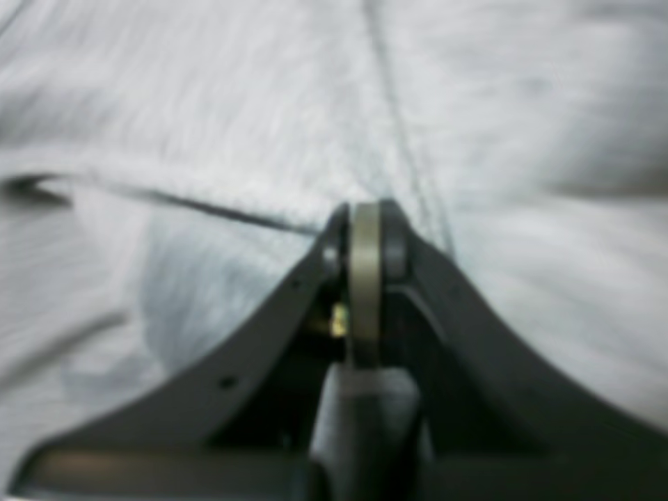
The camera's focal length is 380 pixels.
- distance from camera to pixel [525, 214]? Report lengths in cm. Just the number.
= 10.6
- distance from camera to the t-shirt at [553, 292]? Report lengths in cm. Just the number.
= 10.1
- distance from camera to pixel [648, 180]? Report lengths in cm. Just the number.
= 9.2
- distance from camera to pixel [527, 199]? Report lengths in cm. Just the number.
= 10.5
